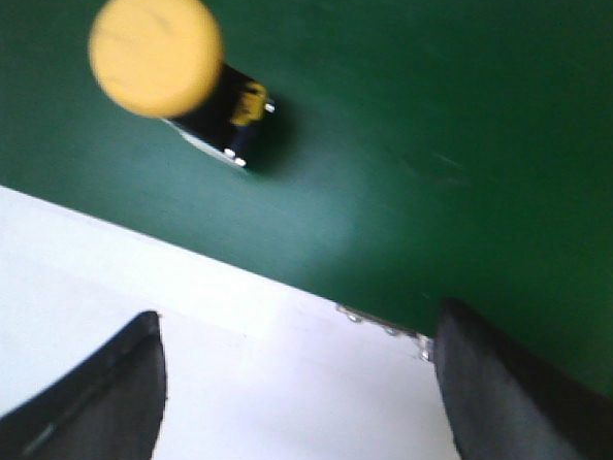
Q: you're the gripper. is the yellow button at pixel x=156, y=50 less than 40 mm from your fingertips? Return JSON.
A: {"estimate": false}
